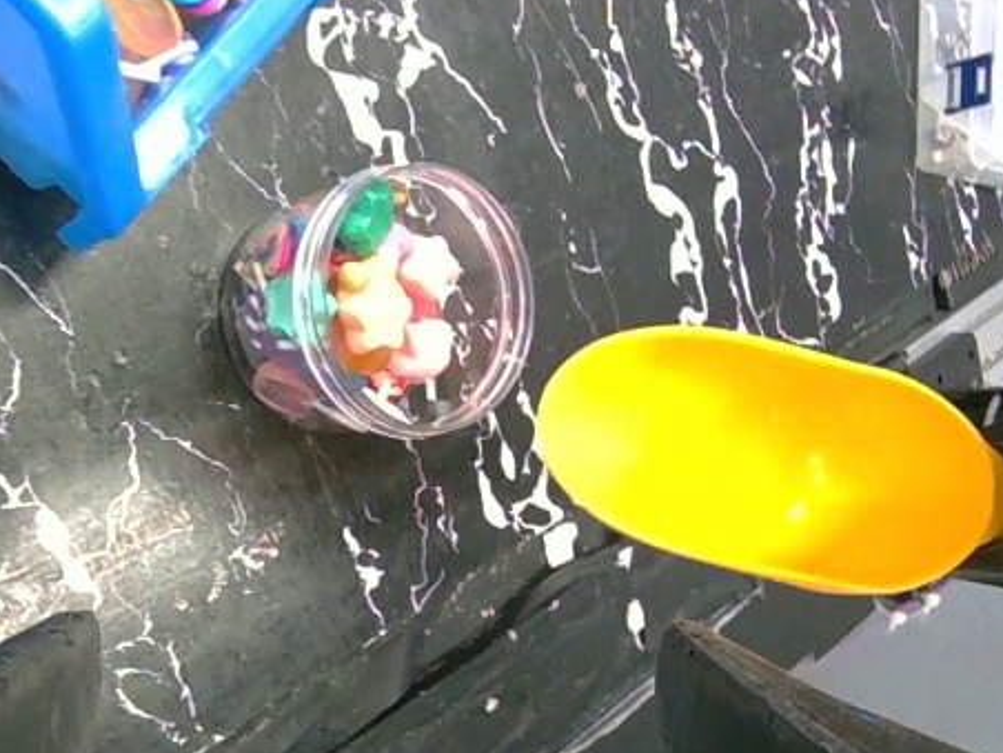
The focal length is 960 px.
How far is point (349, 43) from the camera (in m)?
0.34
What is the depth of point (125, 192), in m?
0.23
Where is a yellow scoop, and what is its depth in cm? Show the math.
Position in the image: (768, 456)
Edge pixels: (848, 591), (901, 376)
Span in pixels = sqrt((901 - 848)**2 + (591 - 376)**2) = 221 px
Real span ~ 5.9 cm
Depth = focal length * real span / span in pixels = 960 * 5.9 / 221 = 25.6 cm
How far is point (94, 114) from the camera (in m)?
0.20
